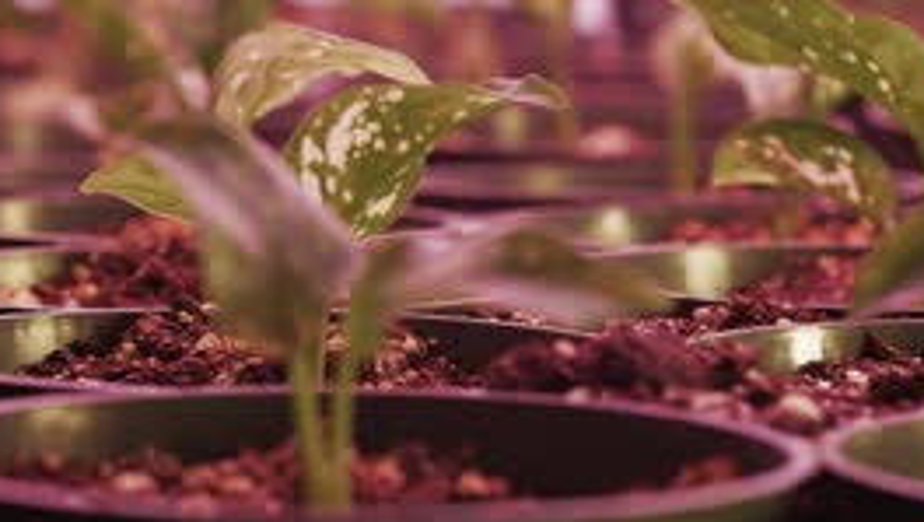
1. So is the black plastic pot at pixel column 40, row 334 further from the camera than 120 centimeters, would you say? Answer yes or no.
No
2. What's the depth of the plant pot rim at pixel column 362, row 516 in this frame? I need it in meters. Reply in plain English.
The plant pot rim at pixel column 362, row 516 is at a depth of 0.480 meters.
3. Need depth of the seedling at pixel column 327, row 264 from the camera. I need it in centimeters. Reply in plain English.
From the lens, the seedling at pixel column 327, row 264 is about 51.1 centimeters away.
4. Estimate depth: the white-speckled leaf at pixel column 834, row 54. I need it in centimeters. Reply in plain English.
The estimated depth of the white-speckled leaf at pixel column 834, row 54 from the camera is 66.1 centimeters.
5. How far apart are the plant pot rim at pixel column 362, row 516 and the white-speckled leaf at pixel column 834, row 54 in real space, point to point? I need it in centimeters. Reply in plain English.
Going straight from the plant pot rim at pixel column 362, row 516 to the white-speckled leaf at pixel column 834, row 54 covers 20.2 centimeters.
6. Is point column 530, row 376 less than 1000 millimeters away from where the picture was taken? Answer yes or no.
Yes
